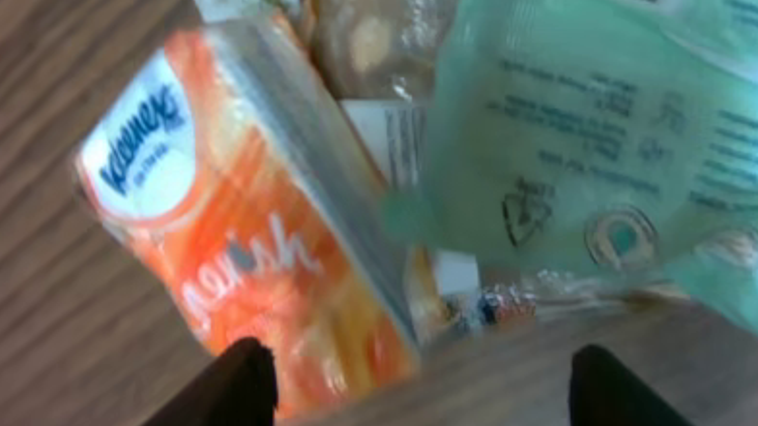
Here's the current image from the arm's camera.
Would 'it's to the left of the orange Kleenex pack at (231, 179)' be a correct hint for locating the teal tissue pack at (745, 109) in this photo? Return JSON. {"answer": "no"}
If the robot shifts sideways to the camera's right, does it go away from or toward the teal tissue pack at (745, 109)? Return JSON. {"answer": "toward"}
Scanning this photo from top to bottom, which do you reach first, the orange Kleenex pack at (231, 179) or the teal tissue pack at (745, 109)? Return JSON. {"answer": "the teal tissue pack"}
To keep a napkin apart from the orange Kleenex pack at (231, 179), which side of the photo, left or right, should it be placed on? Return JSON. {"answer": "right"}
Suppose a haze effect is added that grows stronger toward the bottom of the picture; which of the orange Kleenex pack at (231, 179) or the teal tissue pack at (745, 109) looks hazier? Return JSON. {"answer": "the orange Kleenex pack"}
